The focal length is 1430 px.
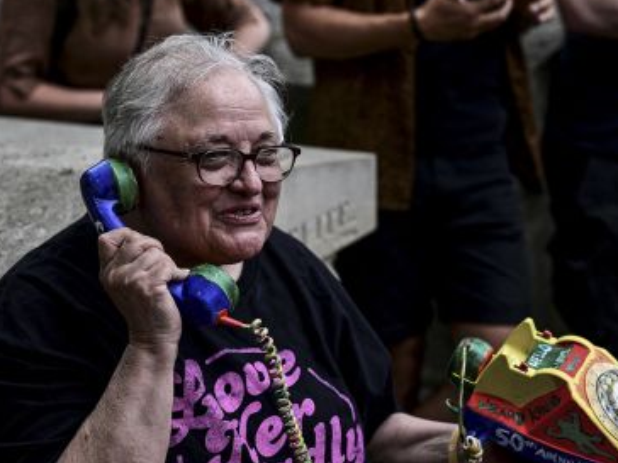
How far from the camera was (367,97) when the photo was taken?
148 inches

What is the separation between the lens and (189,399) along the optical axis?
2270mm

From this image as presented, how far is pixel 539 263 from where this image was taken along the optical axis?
4.58 m

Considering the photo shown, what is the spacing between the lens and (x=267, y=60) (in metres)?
2.50

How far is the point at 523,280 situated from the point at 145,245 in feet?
6.04

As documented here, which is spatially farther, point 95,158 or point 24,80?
point 24,80

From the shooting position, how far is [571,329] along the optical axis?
3906mm

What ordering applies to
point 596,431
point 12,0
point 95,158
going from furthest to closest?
point 12,0 > point 95,158 > point 596,431

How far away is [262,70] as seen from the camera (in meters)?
2.46

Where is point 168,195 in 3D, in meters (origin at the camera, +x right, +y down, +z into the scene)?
(-0.23, -0.06, 2.32)

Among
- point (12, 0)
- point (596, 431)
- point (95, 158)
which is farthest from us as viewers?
point (12, 0)

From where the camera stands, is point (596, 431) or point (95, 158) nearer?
point (596, 431)

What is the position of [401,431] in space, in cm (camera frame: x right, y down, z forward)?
(17, 37, 265)

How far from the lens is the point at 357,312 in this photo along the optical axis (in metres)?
2.66

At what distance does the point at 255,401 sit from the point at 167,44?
611 millimetres

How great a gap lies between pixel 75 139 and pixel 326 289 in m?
1.03

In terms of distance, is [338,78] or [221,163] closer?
[221,163]

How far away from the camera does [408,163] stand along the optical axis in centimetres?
370

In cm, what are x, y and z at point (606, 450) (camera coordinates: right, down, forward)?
(46, 34, 219)

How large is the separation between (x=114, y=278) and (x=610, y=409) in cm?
79

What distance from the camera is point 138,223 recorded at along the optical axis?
7.79 ft

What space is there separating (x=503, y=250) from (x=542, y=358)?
1503mm

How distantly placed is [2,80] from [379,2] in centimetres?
103
